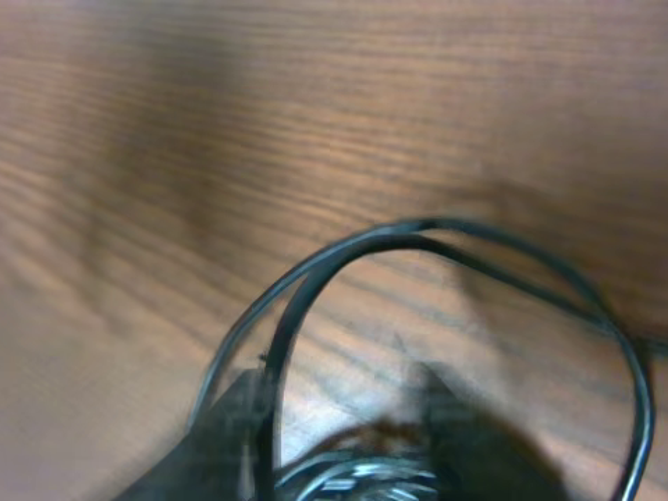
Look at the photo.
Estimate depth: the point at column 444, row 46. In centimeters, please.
About 17.9 cm from the camera.
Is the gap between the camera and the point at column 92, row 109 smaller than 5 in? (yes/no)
no
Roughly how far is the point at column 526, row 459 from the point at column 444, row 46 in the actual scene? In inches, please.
Just about 6.1 in.
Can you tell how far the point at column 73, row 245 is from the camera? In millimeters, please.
Somewhere near 247 mm.
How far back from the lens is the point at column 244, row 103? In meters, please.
The depth is 0.214 m.
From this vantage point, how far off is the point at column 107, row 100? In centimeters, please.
The point at column 107, row 100 sits about 25.2 cm away.
